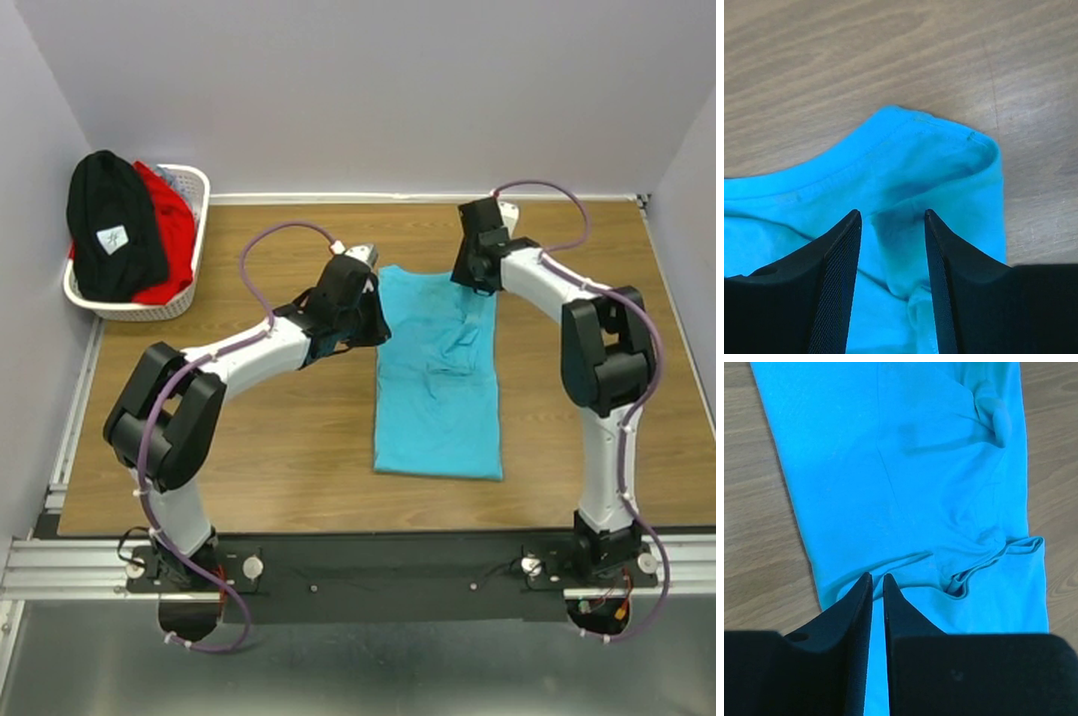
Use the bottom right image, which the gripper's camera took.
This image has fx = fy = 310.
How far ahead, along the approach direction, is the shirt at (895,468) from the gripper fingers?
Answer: 10.9 centimetres.
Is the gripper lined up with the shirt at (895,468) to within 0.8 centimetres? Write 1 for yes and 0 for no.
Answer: 0
